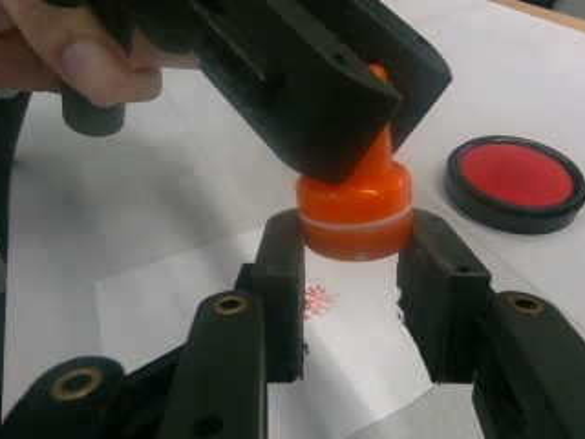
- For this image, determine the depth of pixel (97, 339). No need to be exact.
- 16 cm
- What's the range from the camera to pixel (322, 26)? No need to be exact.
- 7 cm
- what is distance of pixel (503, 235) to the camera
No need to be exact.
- 19 cm
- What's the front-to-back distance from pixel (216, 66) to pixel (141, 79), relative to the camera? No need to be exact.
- 7 cm
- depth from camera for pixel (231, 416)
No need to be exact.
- 5 cm
